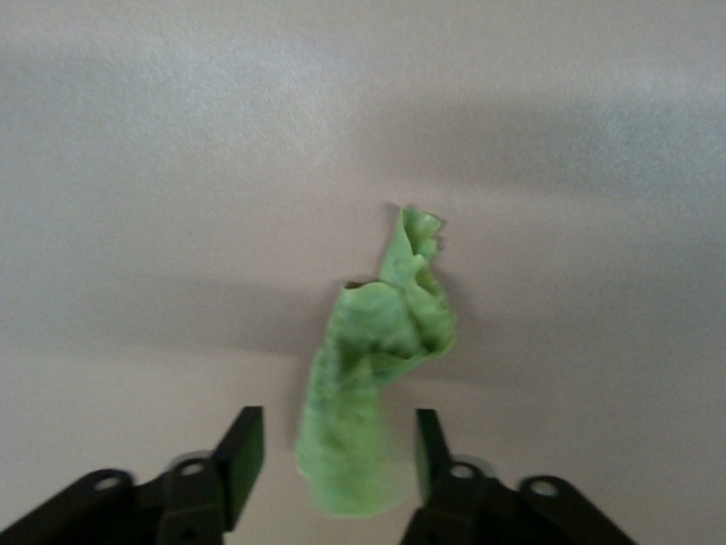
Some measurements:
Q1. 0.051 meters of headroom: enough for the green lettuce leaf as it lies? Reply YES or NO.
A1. YES

